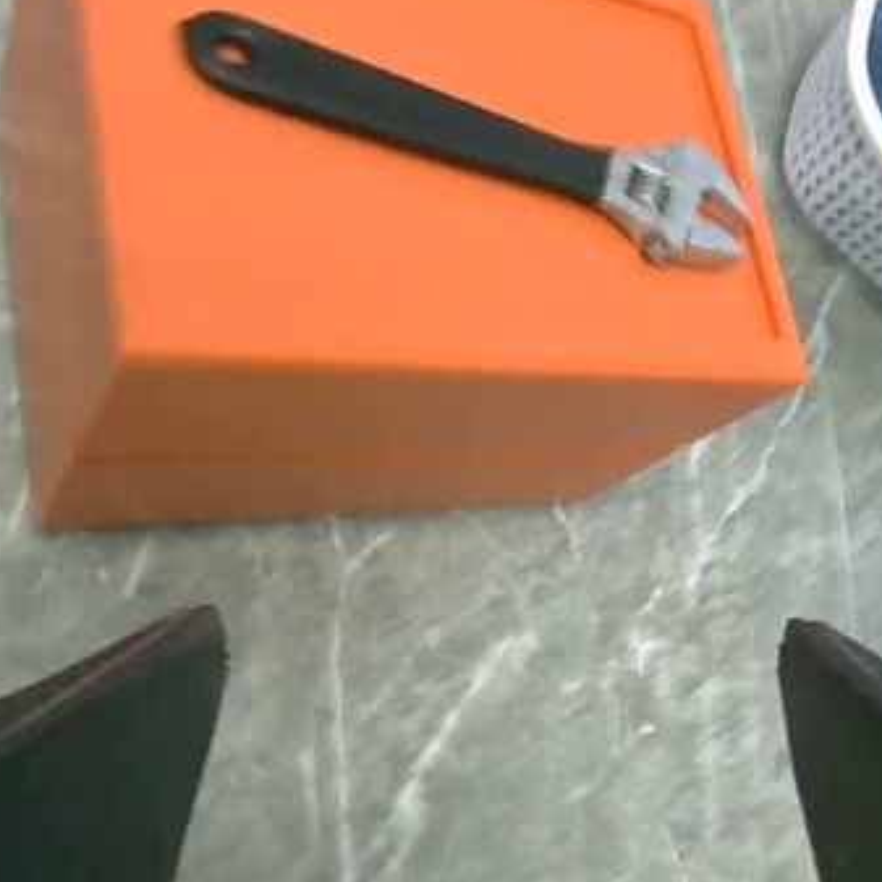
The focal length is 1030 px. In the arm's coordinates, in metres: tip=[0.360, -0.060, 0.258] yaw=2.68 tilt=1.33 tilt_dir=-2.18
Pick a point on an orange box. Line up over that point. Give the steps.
Orange box: pixel (286, 315)
Spot straight below the gripper: (153, 811)
Error right in the image ≈ -0.014 m, ignoring height (the point only appears right of the landing spot because of the viewpoint)
Error up in the image ≈ 0.105 m
Image right, in the arm's axes = (cos(yaw), sin(yaw)) = (cos(2.68), sin(2.68)) = (-0.895, 0.445)
Image up, in the arm's axes = (-sin(yaw), cos(yaw)) = (-0.445, -0.895)
Move = error right × image right + error up × image up = -0.014 × (-0.895, 0.445) + 0.105 × (-0.445, -0.895) = (-0.034, -0.100) m
Goal = tip + move = (0.360, -0.060) + (-0.034, -0.100) = (0.326, -0.160) m
Length of the move = √((-0.034)² + (-0.100)²) = 0.106 m
Lined up to begin with (within 0.02 m)? 0.106 ≥ 0.02, so no
